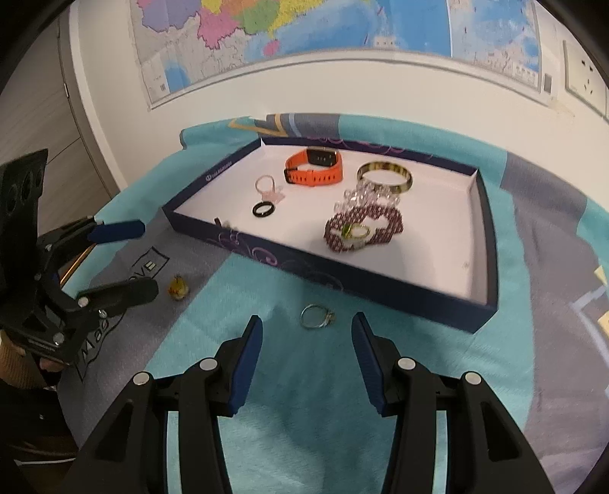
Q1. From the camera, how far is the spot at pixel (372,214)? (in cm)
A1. Close to 19.2 cm.

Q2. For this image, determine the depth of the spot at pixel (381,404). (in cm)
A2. Estimated at 6.4 cm.

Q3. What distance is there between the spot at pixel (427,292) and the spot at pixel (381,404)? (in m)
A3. My estimate is 0.069 m.

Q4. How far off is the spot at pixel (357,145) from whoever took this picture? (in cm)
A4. Roughly 25.0 cm from the viewpoint.

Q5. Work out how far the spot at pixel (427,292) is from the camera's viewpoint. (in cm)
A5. 11.2 cm, roughly.

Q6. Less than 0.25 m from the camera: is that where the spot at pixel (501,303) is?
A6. Yes.

